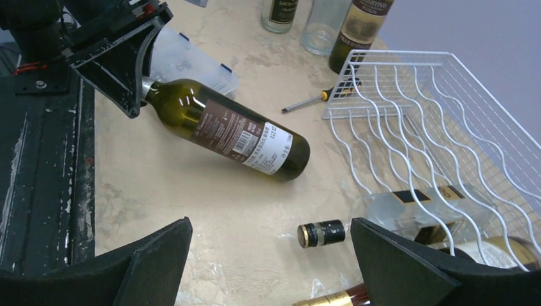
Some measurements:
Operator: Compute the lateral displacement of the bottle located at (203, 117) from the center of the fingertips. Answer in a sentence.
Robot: Centering the tool tip on the bottle located at (203, 117) calls for a sideways translation of 8.0 cm to the left.
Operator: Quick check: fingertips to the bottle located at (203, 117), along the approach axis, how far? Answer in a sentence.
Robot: The along-axis distance from the fingertips to the bottle located at (203, 117) works out to 18.9 cm.
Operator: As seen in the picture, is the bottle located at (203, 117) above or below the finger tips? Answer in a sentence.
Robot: The bottle located at (203, 117) appears above the finger tips in the picture.
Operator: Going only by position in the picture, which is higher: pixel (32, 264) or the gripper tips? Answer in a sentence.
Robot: The gripper tips are higher in the picture.
